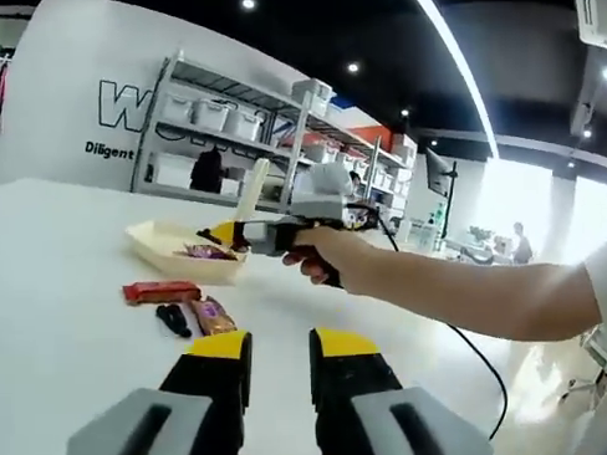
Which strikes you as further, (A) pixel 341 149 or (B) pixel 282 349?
(A) pixel 341 149

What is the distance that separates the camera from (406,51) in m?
2.557

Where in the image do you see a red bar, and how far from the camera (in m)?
(161, 290), 0.239 m

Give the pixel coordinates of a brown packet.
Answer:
[210, 315]

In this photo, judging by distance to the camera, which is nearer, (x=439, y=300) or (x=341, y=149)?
(x=439, y=300)

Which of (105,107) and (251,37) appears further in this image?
(251,37)

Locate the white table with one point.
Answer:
[13, 290]

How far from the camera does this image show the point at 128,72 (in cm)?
179.6

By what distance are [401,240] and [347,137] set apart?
2304mm

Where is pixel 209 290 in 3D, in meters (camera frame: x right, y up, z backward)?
(-0.117, -0.081, -0.311)

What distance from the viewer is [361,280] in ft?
0.921

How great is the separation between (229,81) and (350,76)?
207.4 cm

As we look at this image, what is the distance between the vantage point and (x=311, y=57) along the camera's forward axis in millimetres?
2982

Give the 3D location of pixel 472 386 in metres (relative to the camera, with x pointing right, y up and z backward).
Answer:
(0.179, -0.165, -0.193)

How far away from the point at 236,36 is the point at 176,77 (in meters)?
0.978

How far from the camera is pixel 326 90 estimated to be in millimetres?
2816

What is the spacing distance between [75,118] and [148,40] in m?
1.085

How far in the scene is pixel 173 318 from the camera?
0.205m

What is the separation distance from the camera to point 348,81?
3.503 m

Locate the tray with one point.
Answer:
(152, 245)

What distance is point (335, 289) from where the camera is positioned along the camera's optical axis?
17.03 inches
